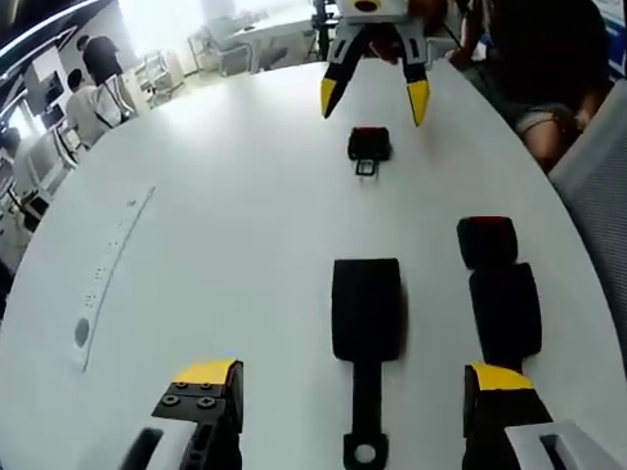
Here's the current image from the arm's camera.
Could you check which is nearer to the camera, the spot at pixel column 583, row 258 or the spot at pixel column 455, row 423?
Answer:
the spot at pixel column 455, row 423
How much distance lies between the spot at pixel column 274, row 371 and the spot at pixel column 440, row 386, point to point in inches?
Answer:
4.9 inches
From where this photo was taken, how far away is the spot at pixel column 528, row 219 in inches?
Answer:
8.6 inches
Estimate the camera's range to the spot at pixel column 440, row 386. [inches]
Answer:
6.1 inches
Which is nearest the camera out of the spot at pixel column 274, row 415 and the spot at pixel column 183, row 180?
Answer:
the spot at pixel column 274, row 415
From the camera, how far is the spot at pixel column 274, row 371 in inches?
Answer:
7.5 inches
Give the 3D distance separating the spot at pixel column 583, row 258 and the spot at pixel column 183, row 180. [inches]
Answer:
20.6 inches
